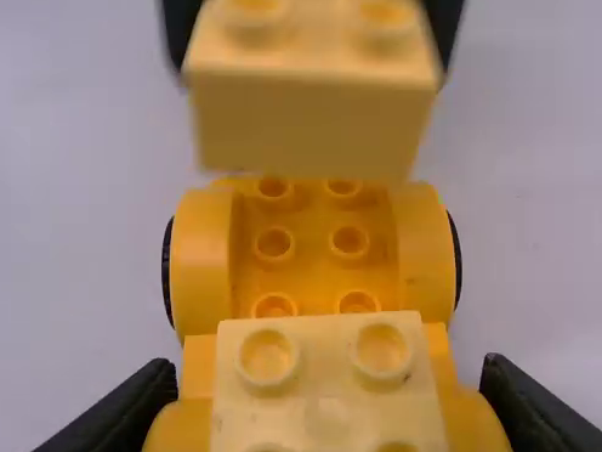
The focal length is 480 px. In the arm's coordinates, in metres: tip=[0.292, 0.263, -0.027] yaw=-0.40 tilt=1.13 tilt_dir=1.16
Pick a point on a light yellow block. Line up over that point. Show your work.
Light yellow block: at (324, 400)
Going straight down, the gripper lands at: (326, 384)
Offset right in the picture ≈ -0.002 m
Offset up in the picture ≈ -0.012 m
Picture right, in the arm's axes = (cos(yaw), sin(yaw)) = (cos(-0.40), sin(-0.40)) = (0.921, -0.389)
Picture up, in the arm's axes = (-sin(yaw), cos(yaw)) = (0.389, 0.921)
Move = offset right × picture right + offset up × picture up = -0.002 × (0.921, -0.389) + (-0.012) × (0.389, 0.921) = (-0.007, -0.010) m
Target = tip + move = (0.292, 0.263) + (-0.007, -0.010) = (0.285, 0.253) m
Length of the move = √((-0.007)² + (-0.010)²) = 0.012 m
Already lined up (within 0.02 m)? 0.012 < 0.02, so yes
